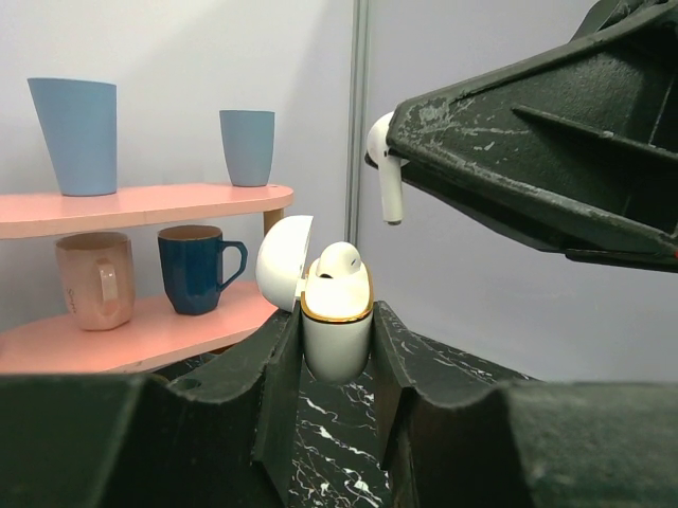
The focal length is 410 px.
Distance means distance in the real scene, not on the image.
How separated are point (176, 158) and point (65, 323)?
32.0 cm

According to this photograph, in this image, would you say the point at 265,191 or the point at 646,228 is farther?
the point at 265,191

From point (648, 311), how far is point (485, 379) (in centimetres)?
30.0

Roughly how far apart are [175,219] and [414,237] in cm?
64.6

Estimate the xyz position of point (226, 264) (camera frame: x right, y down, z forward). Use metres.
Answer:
(-0.216, 0.012, 0.780)

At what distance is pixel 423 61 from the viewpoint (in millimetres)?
882

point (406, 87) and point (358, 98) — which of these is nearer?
point (406, 87)

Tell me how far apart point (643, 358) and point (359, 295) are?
2.672ft

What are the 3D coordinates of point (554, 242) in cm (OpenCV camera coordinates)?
(7.5, -0.5, 14.4)

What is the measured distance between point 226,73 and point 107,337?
49.7 cm

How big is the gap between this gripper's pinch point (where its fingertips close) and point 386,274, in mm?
921

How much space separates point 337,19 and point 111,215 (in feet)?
2.412

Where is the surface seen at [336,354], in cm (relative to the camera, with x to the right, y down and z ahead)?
(-0.1, 2.8, 12.1)

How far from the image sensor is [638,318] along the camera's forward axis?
713mm

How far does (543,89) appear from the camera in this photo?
112 millimetres

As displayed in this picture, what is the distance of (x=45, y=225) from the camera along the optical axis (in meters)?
0.367

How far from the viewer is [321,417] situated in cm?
66.3

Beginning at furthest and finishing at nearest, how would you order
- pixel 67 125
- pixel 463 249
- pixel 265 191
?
pixel 463 249
pixel 265 191
pixel 67 125

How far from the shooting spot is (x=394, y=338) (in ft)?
0.344

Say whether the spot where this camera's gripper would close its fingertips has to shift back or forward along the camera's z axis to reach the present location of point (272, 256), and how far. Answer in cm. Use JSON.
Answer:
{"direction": "back", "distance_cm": 2.7}

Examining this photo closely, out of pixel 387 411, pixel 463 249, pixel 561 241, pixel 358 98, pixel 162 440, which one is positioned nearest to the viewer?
pixel 162 440

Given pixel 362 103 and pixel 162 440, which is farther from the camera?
pixel 362 103

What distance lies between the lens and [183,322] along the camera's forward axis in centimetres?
54.4

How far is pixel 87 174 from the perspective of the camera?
1.570ft

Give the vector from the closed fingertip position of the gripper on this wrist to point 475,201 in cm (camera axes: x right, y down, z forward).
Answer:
(4.6, -3.8, -1.4)

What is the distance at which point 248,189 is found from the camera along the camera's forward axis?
577 millimetres

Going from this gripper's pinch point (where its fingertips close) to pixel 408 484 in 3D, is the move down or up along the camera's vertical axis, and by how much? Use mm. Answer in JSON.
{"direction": "down", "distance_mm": 19}
